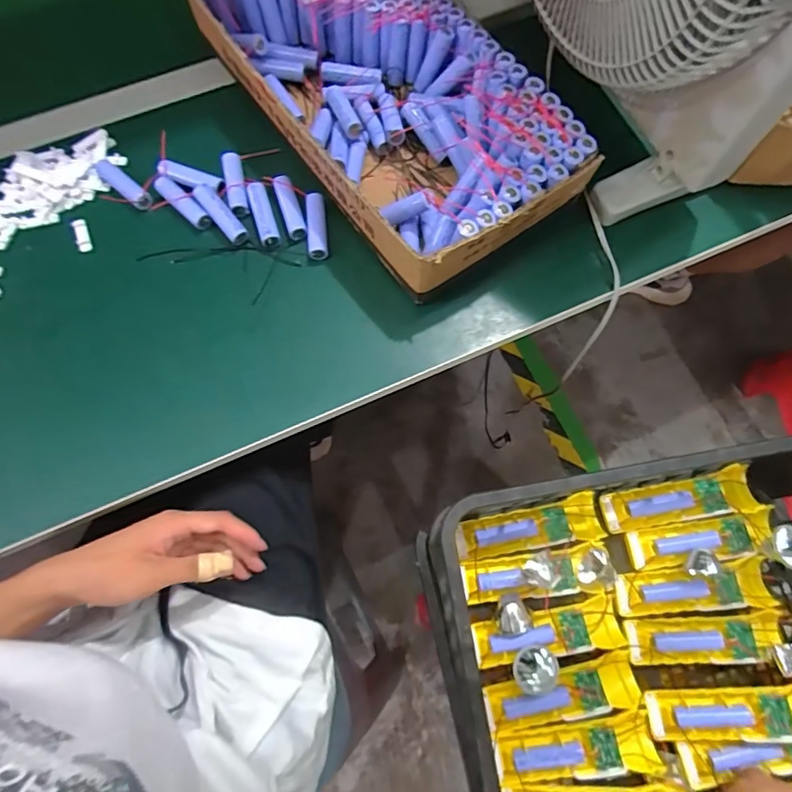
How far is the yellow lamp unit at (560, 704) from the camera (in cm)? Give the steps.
Opposite edges: (486, 714), (635, 677)
Actual size ≈ 15.3 cm
Size in pixels = √((635 − 486)² + (714 − 677)²) = 154 px
Focal length ≈ 500 px
Depth = focal length × actual size / size in pixels = 500 × 15.3 / 154 = 49.7 cm
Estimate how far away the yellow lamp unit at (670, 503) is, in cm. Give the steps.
Opposite edges: (602, 518), (748, 485)
Actual size ≈ 16.4 cm
Size in pixels = √((748 − 602)² + (518 − 485)²) = 150 px
Depth = focal length × actual size / size in pixels = 500 × 16.4 / 150 = 54.7 cm
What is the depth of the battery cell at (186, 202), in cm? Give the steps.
Opposite edges: (155, 176), (208, 227)
Actual size ≈ 7.2 cm
Size in pixels = √((208 − 155)² + (227 − 176)²) = 74 px
Depth = focal length × actual size / size in pixels = 500 × 7.2 / 74 = 48.6 cm
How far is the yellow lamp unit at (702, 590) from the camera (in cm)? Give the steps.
Opposite edges: (615, 592), (791, 579)
Actual size ≈ 18.7 cm
Size in pixels = √((791 − 615)² + (592 − 579)²) = 176 px
Depth = focal length × actual size / size in pixels = 500 × 18.7 / 176 = 53.1 cm
